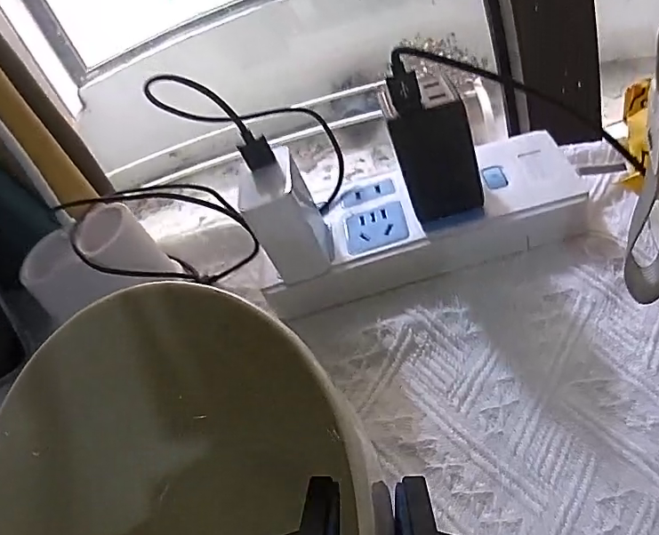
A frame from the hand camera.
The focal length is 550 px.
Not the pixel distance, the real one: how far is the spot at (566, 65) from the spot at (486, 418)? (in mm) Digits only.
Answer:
285
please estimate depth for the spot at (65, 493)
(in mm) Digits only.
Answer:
141
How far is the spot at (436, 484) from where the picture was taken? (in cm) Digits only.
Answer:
21.4
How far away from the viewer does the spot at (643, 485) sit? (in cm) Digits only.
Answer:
18.0
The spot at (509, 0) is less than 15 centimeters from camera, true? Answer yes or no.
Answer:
No
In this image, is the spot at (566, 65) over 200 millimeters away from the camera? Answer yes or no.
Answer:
Yes
